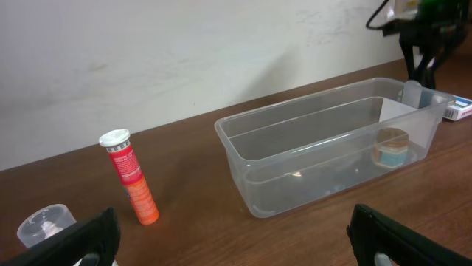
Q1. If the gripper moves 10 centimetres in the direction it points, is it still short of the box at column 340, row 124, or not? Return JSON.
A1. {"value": true}

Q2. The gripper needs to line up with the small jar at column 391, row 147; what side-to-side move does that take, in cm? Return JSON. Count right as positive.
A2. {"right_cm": 21.7}

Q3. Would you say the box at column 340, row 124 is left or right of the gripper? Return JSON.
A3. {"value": "right"}

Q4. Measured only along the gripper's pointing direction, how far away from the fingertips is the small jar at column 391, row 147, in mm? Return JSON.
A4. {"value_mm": 220}

